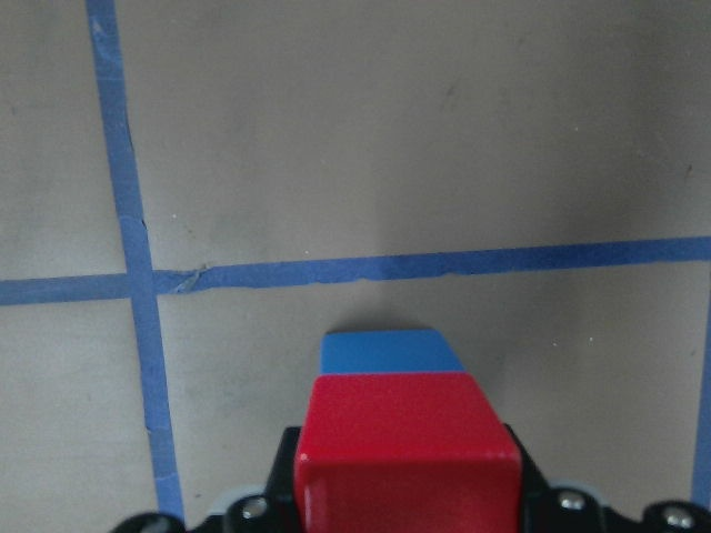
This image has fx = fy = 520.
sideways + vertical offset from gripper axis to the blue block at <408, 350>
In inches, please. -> The gripper should go 0.3 in to the right and 0.9 in up.
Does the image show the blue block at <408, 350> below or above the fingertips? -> The blue block at <408, 350> appears above the fingertips in the image.
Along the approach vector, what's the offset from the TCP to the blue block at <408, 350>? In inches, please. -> I'd say 1.4 in.
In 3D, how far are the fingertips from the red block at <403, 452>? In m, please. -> About 0.048 m from the red block at <403, 452>.
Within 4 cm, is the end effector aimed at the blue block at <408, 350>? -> Yes
